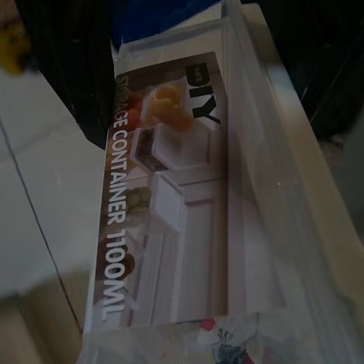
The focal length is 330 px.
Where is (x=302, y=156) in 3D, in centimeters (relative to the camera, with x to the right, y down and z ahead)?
(2.6, -0.5, 7.2)

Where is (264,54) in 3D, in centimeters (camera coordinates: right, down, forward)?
(2.1, -3.3, 8.5)

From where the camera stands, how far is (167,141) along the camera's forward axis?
0.291ft

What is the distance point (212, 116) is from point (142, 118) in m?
0.020

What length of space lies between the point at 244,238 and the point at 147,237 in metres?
0.022

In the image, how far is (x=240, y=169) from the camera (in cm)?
8.4

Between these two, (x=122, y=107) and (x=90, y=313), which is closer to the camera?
(x=90, y=313)

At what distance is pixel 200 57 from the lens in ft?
0.359

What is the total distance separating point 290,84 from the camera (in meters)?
0.077

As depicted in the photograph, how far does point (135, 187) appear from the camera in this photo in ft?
0.268

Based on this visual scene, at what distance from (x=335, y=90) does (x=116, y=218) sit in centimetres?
6.0

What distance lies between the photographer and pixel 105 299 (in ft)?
0.230

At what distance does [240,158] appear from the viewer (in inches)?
3.35

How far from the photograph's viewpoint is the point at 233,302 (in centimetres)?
7.1

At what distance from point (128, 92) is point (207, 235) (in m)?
0.053

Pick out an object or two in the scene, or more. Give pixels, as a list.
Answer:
- clear storage container [209,202]
